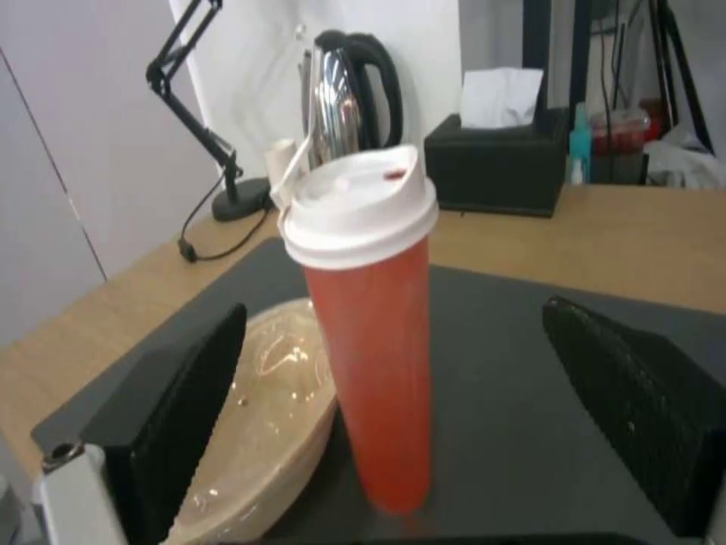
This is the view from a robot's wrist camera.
please estimate depth for the tan paper bowl at (272, 424)
a: 19.4 cm
b: 33.5 cm
Answer: b: 33.5 cm
Please verify whether the lens is less than 10 cm from the red drink cup at (379, 340).
a: No
b: Yes
Answer: a: No
Checking: how far is the surface at (505, 94) from my camera right now?
a: 57.7 cm
b: 34.6 cm
Answer: a: 57.7 cm
If I drew a straight line from the red drink cup at (379, 340) to the surface at (70, 260), how long would it be?
a: 69.8 cm
b: 117.5 cm
c: 41.4 cm
Answer: b: 117.5 cm
Depth to the surface at (203, 172), please.
a: 120.6 cm
b: 296.3 cm
c: 464.5 cm
d: 189.0 cm
Answer: a: 120.6 cm
Is the surface at (107, 520) at less than 4 cm from the camera?
a: No
b: Yes
Answer: a: No
How far into the scene is the surface at (198, 513), counting from the camera?
a: 25.4 cm
b: 18.1 cm
c: 9.1 cm
d: 12.8 cm
Answer: a: 25.4 cm
How much distance separates the camera from the surface at (30, 175)?
a: 175.0 cm
b: 93.6 cm
Answer: b: 93.6 cm
